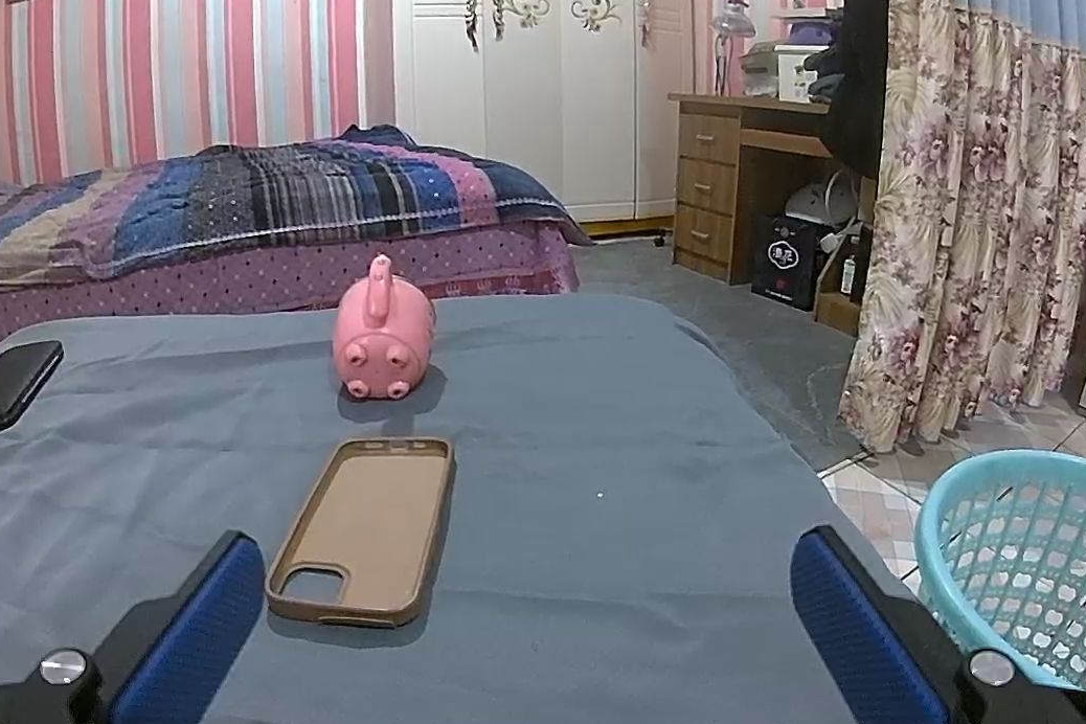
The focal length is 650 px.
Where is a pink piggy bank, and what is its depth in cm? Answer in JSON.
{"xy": [385, 320], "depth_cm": 44.2}
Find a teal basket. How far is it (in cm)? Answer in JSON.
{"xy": [1054, 561], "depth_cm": 33.9}
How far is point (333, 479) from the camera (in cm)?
36.5
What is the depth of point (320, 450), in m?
0.397
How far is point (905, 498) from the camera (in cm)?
109.9
